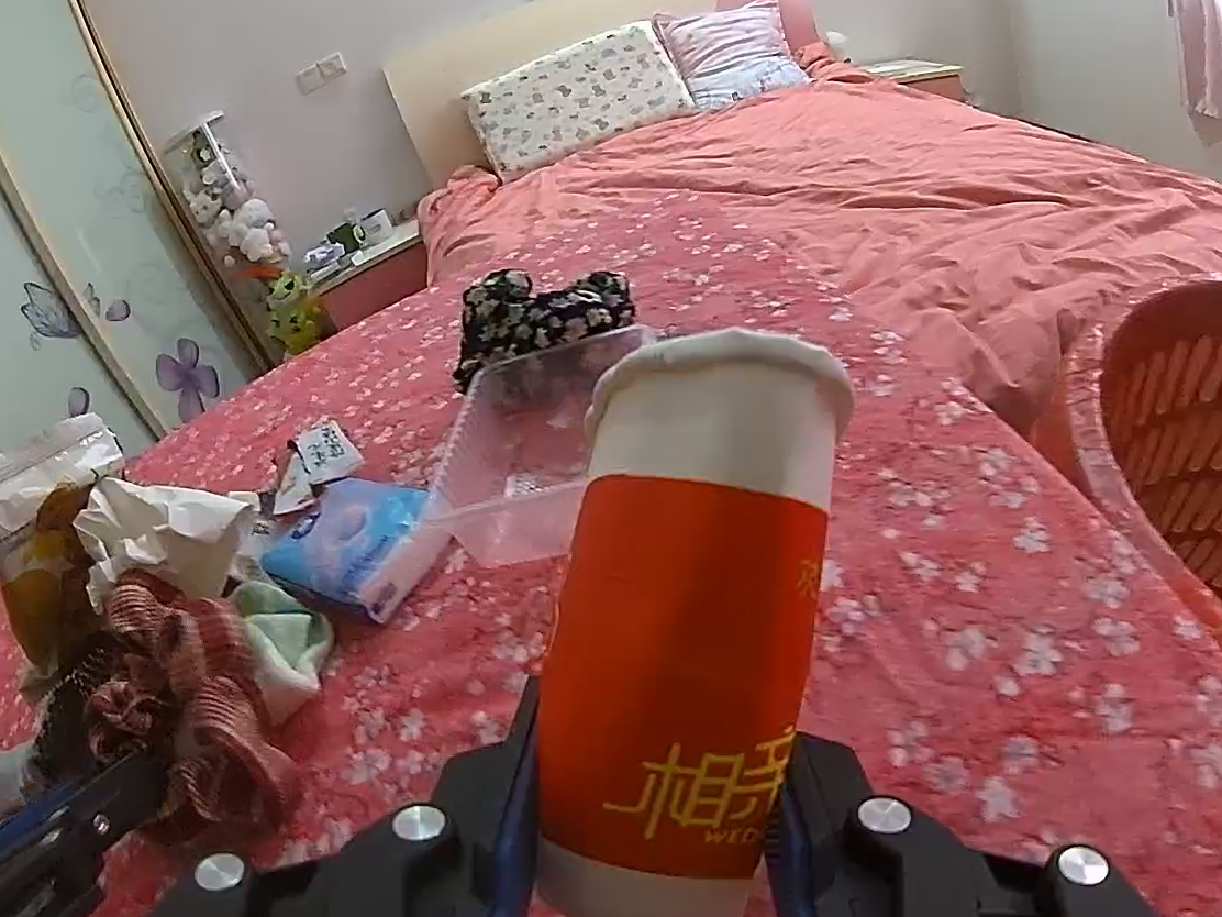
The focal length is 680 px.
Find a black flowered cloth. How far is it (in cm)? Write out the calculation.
Position in the image: (506, 322)
Edges: (461, 337), (622, 275)
Apparent size = √((622 − 461)² + (337 − 275)²) = 173 px
Physical size ≈ 7.3 cm
Distance from the camera = focal length × physical size ÷ apparent size = 680 × 7.3 ÷ 173 = 28.7 cm
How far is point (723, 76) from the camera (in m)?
1.805
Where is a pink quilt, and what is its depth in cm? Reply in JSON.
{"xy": [982, 233], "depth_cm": 80.7}
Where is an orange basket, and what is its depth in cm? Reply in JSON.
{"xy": [1196, 407], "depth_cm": 27.8}
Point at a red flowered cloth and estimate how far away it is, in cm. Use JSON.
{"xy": [1007, 670], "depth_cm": 14.5}
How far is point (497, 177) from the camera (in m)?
1.819
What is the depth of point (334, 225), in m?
2.018
